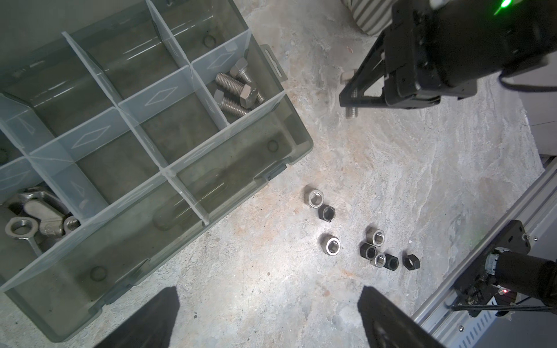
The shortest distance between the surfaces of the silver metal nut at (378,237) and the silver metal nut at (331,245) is 7cm.
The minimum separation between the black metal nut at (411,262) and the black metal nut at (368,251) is 7cm.
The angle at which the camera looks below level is 71°.
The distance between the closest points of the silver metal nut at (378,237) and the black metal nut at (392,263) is 2cm.
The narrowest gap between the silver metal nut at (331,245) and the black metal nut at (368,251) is 4cm.
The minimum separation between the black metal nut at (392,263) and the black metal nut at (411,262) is 2cm.
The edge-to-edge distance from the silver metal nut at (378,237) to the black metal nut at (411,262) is 6cm.
